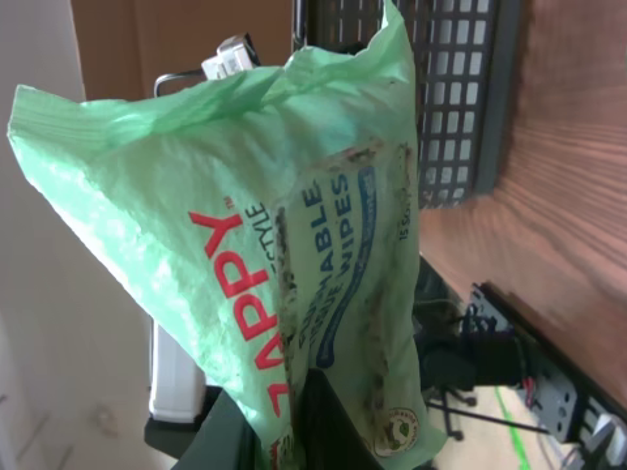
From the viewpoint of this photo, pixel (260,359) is 7.1 cm away.
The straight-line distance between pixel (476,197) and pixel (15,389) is 311.3 cm.
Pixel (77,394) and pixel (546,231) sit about 313.9 cm from each other.
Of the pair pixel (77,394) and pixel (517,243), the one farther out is pixel (77,394).
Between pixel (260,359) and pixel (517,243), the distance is 55.3 cm.
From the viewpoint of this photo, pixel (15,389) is 260.0 cm away.
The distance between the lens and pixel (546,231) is 49.8 cm.
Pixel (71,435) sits 283.7 cm from the camera.
